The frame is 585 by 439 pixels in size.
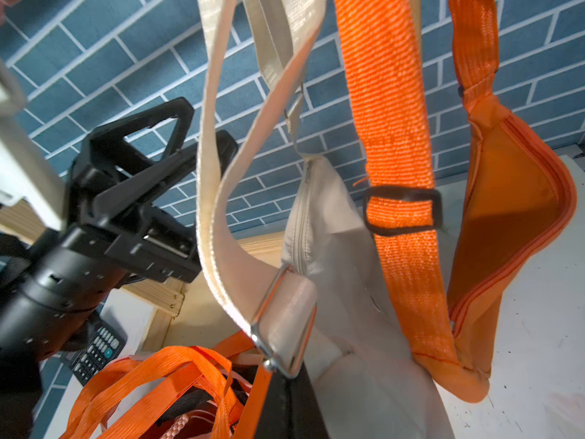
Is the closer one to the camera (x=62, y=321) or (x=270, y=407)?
(x=270, y=407)

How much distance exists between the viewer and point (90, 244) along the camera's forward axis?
0.149m

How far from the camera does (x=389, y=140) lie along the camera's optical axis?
89 mm

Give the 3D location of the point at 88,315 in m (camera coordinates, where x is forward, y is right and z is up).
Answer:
(0.169, -0.146, -0.064)

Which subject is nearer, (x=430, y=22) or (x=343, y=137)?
(x=430, y=22)

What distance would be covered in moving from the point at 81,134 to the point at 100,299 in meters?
0.437

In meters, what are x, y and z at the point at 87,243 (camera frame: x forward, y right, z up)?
(0.149, -0.128, -0.014)

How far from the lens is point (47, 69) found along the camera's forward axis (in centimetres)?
36.7

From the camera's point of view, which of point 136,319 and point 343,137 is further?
point 136,319

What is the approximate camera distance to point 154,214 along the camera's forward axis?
0.161 m

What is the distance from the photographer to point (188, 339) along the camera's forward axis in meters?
0.513

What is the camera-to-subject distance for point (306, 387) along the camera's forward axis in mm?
71

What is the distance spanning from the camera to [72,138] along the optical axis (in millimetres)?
462

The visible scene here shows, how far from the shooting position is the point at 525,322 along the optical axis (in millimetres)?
330

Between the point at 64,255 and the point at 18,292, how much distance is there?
34mm

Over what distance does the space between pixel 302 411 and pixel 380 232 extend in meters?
0.069

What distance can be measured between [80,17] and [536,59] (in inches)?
24.16
